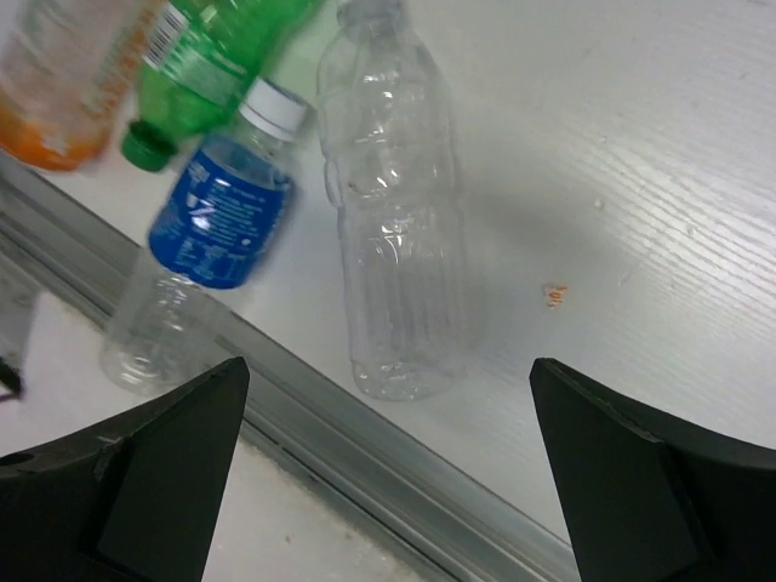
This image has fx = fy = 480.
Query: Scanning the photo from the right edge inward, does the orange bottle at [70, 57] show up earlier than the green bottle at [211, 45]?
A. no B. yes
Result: A.
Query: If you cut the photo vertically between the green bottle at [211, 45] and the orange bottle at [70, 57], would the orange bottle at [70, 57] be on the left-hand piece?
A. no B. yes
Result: B.
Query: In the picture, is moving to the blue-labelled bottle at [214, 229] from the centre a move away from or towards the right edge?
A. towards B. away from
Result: B.
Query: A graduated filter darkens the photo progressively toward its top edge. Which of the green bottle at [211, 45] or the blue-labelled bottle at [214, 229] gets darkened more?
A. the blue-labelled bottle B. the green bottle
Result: B.
